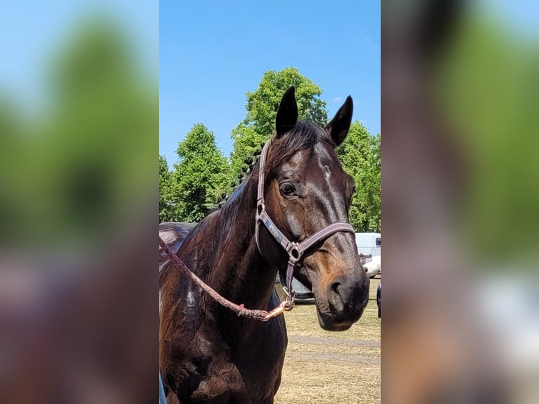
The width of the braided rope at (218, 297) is 2cm.
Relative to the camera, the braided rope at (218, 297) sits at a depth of 225cm.
